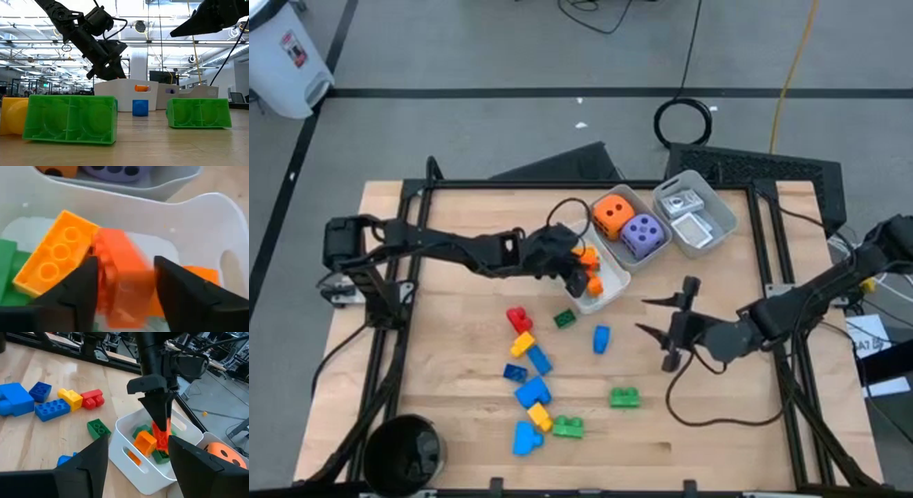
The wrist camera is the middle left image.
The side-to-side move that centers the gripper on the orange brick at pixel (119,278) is 4 mm to the left.
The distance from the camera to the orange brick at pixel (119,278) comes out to 93 mm.
